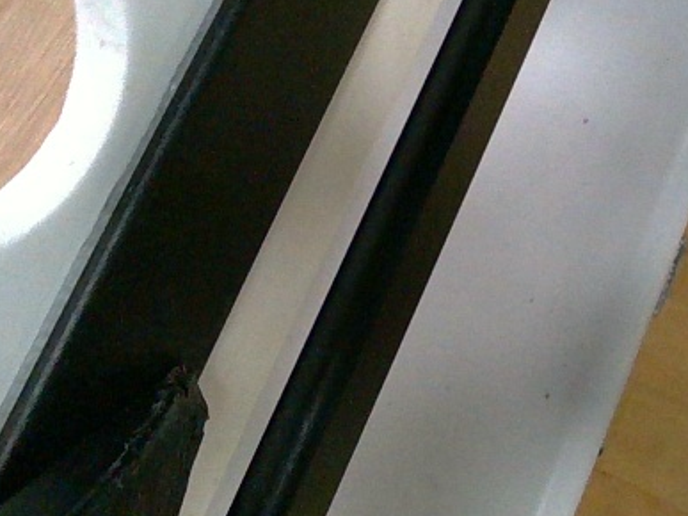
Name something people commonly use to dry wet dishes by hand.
A tea towel
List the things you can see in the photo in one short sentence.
I can see long black strips, pale white panels with a curved cut-out edge, a dark piece with a ragged edge, and some brown wood-like surface.
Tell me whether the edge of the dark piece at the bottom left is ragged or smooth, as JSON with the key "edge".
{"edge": "ragged"}
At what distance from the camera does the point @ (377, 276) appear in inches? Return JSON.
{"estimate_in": 3.9}
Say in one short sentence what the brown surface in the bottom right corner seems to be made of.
It seems to be made of wood.
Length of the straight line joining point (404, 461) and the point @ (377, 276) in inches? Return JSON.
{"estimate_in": 6.7}
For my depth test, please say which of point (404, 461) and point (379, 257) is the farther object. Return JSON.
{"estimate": "point (404, 461)"}
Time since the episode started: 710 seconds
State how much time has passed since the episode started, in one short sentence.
710 seconds have passed since the episode started.
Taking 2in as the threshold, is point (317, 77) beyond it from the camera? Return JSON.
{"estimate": true}
